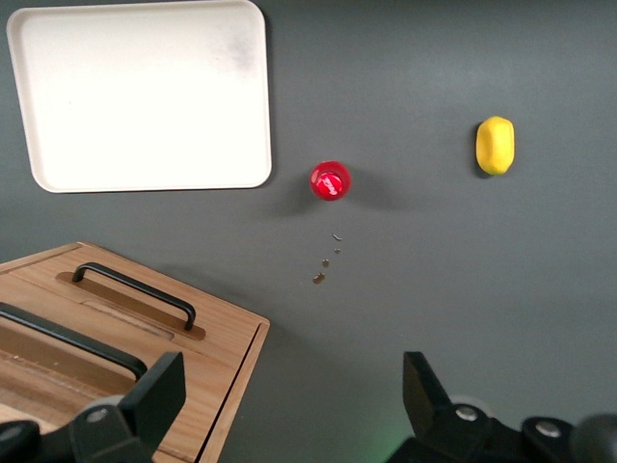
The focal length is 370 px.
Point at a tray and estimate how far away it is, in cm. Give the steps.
Pixel: (145, 95)
Edge pixels: (20, 102), (266, 92)
Size in the image = √((266 − 20)² + (102 − 92)²) = 246 px
True size ≈ 38.3 cm
Distance = focal length × true size ÷ size in the image = 370 × 38.3 ÷ 246 = 57.6 cm
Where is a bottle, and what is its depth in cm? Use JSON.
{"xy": [331, 177], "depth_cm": 42.5}
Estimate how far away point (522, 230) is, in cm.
58.4
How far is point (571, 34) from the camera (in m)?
0.528
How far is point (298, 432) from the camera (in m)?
0.666
